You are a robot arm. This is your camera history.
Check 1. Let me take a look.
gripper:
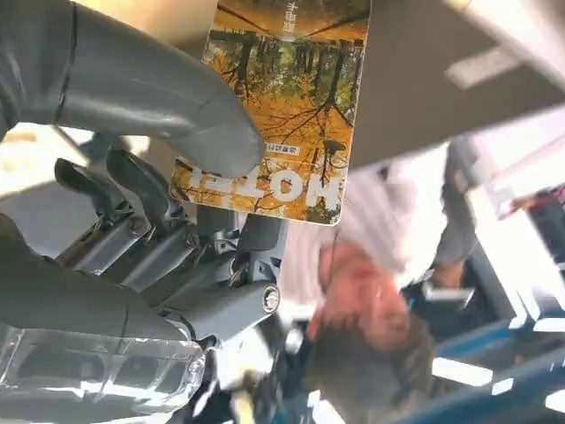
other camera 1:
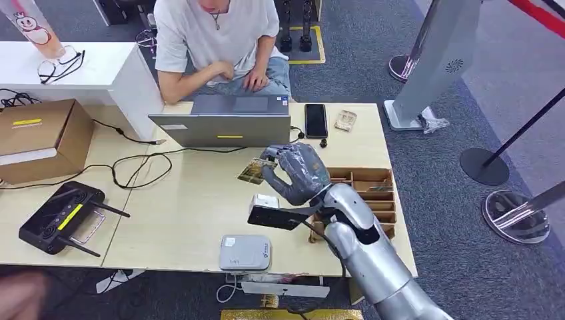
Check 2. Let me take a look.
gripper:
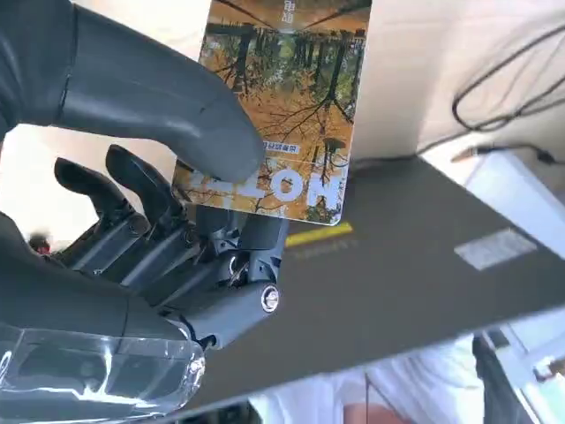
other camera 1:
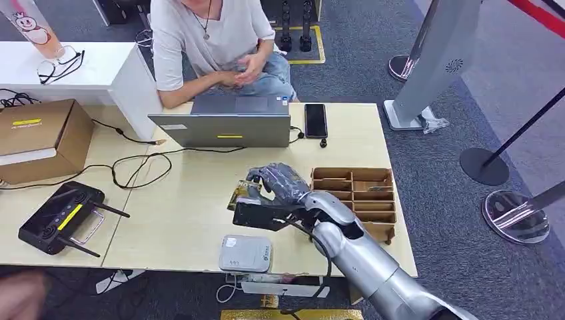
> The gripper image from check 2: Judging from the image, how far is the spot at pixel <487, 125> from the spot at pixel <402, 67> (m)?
approx. 0.19 metres
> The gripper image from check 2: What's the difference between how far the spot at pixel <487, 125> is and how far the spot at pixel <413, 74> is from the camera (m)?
approx. 0.11 metres
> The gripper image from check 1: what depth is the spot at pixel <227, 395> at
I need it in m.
approx. 1.98 metres
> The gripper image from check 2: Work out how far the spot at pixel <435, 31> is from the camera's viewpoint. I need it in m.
approx. 0.36 metres
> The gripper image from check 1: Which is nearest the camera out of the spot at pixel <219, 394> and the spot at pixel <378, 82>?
the spot at pixel <378, 82>
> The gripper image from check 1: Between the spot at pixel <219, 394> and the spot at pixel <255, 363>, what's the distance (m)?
approx. 0.24 metres
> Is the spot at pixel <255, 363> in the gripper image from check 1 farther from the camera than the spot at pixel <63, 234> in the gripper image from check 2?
yes
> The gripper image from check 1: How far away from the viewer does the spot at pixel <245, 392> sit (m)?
approx. 2.00 metres
